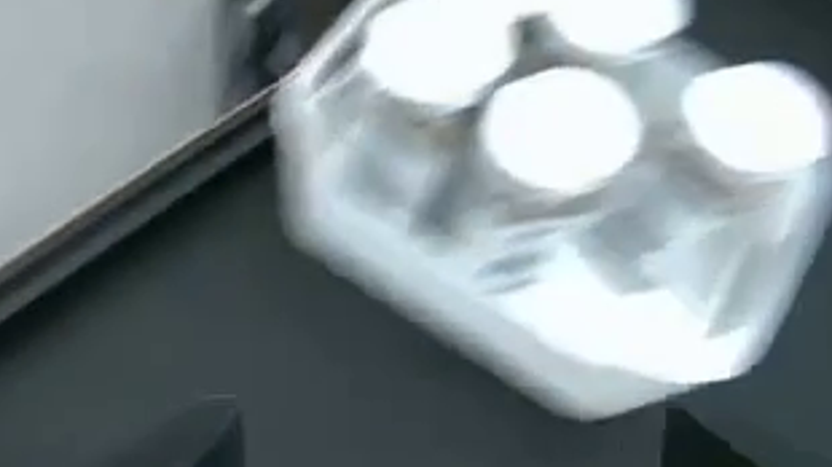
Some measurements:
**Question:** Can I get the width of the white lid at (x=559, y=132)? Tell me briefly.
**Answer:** Just about 5 centimetres.

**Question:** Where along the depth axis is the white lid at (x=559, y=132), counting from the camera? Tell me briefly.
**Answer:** Looks like 30 centimetres.

